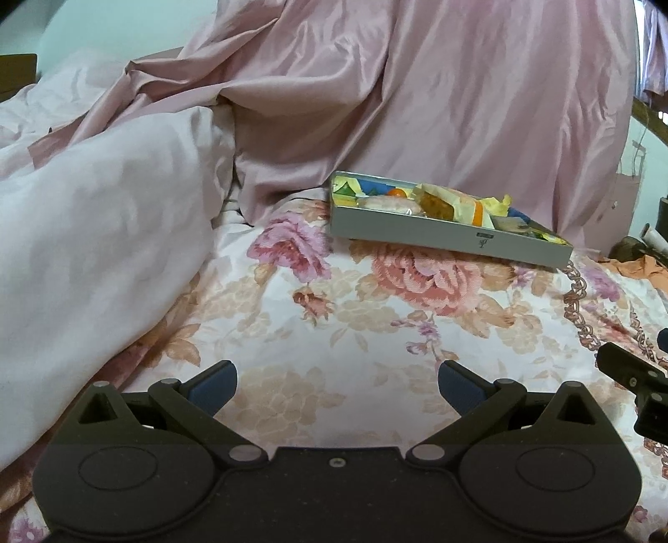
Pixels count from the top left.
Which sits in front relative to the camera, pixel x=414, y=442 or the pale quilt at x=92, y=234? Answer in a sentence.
Of pixel x=414, y=442 and the pale quilt at x=92, y=234, the camera is closer to the pale quilt at x=92, y=234.

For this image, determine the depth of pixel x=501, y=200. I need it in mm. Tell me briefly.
Looking through the camera, pixel x=501, y=200 is about 657 millimeters away.

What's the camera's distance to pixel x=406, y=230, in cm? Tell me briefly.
The z-distance from the camera to pixel x=406, y=230 is 34.2 centimeters.

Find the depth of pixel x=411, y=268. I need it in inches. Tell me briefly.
The camera sees pixel x=411, y=268 at a depth of 15.1 inches.

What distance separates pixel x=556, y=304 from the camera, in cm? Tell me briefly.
The distance from the camera to pixel x=556, y=304 is 39.7 centimeters.

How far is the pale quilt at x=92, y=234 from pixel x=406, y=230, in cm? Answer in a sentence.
Measured point to point, the pale quilt at x=92, y=234 and pixel x=406, y=230 are 30.4 centimeters apart.

